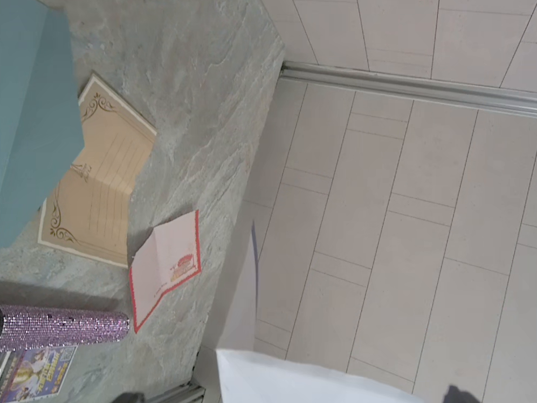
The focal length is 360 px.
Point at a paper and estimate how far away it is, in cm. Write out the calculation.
Location: (83, 226)
Endpoints: (80, 255), (115, 93)
Size in pixels = sqrt((115 - 80)^2 + (255 - 93)^2) = 166 px
Actual size: about 17.9 cm
Distance = focal length * actual size / size in pixels = 360 * 17.9 / 166 = 38.8 cm
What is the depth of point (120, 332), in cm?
48.1
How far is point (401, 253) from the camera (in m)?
0.727
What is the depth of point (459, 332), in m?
0.674
